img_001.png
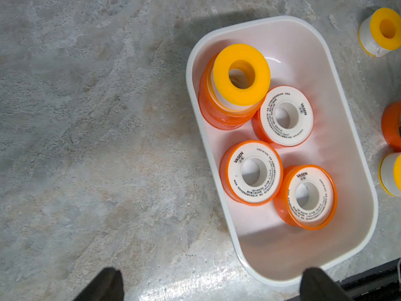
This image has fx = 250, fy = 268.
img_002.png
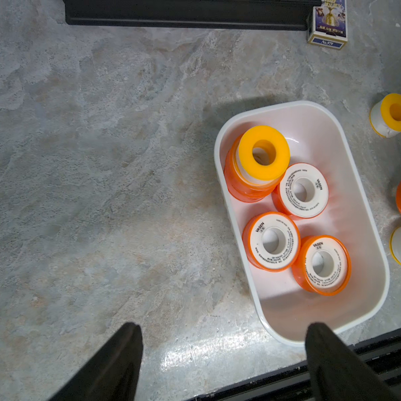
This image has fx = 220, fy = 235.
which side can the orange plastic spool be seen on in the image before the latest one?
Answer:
Right.
